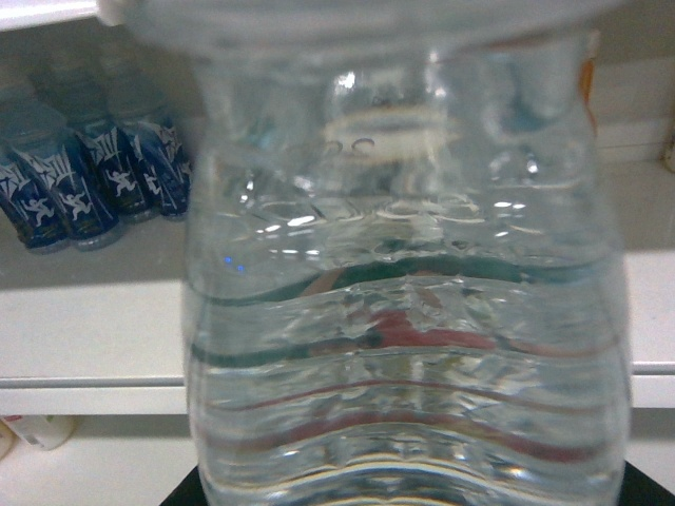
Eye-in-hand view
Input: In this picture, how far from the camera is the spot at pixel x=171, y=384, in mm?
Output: 354 millimetres
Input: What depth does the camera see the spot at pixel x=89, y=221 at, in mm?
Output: 533 millimetres
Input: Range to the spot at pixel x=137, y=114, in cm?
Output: 49.6 centimetres
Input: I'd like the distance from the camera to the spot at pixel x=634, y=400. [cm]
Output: 30.0 centimetres
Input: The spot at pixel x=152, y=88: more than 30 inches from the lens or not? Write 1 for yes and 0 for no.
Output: 0
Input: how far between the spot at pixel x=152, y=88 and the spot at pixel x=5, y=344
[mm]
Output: 322 millimetres
